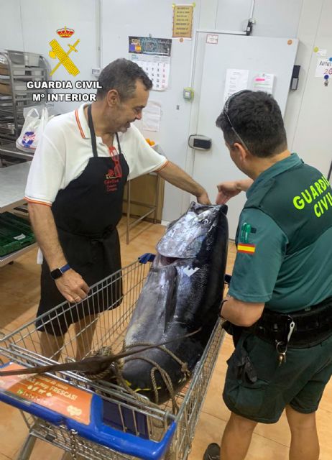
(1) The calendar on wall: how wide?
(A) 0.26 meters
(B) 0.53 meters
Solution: (A)
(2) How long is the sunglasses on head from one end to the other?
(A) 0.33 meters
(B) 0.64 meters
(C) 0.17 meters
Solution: (C)
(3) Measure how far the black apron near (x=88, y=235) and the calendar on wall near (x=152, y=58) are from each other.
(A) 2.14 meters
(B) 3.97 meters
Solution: (A)
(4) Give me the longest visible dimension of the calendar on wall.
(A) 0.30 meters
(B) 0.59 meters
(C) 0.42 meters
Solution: (C)
